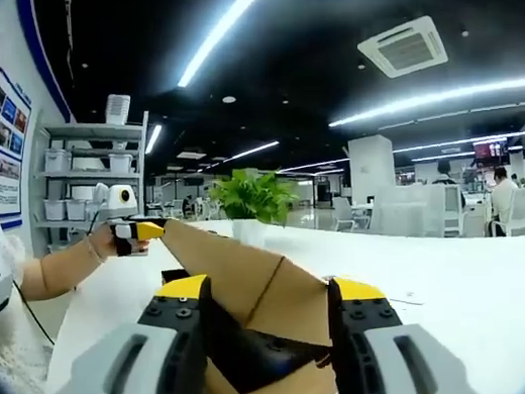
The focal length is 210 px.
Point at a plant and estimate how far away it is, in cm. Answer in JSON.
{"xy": [247, 195], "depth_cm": 83.8}
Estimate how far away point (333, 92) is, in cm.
304.1
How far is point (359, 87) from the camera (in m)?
2.80
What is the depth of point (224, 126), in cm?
440.6
